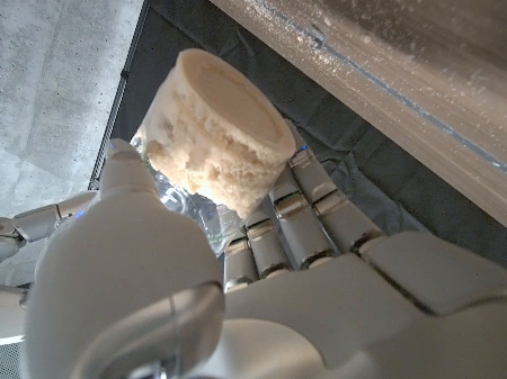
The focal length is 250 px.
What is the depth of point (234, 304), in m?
0.063
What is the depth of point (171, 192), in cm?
10.7
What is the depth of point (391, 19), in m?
0.111
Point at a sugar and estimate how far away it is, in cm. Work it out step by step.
Position in the image: (215, 142)
Edges: (156, 93), (276, 177)
Size in the image = sqrt((276 - 156)^2 + (177 - 93)^2) = 146 px
True size: about 5.8 cm
Distance from the camera = focal length * true size / size in the image = 250 * 5.8 / 146 = 9.9 cm
